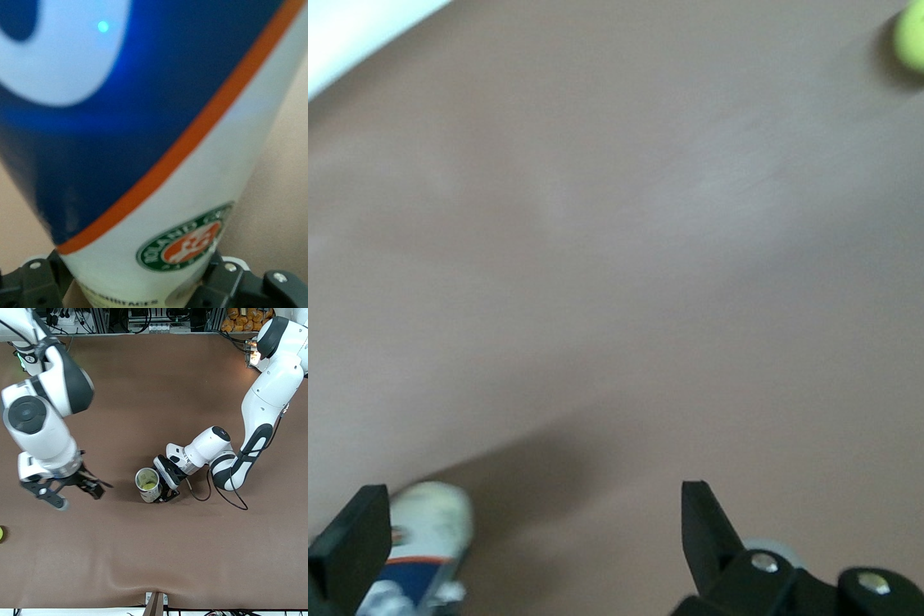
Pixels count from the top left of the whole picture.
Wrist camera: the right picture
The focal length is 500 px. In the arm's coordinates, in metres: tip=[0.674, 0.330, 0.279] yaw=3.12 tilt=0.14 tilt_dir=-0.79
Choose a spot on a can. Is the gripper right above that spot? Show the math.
Can: at (419, 545)
Going straight down, the gripper lands at: (585, 371)
Offset right in the image ≈ -0.111 m
Offset up in the image ≈ -0.105 m
Image right, in the arm's axes = (cos(yaw), sin(yaw)) = (cos(3.12), sin(3.12)) = (-1.000, 0.022)
Image up, in the arm's axes = (-sin(yaw), cos(yaw)) = (-0.022, -1.000)
Move = offset right × image right + offset up × image up = -0.111 × (-1.000, 0.022) + (-0.105) × (-0.022, -1.000) = (0.113, 0.103) m
Goal = tip + move = (0.674, 0.330) + (0.113, 0.103) = (0.787, 0.433) m
Distance to move = √(0.113² + 0.103²) = 0.153 m
Lined up (within 0.02 m)? 0.153 ≥ 0.02, so no
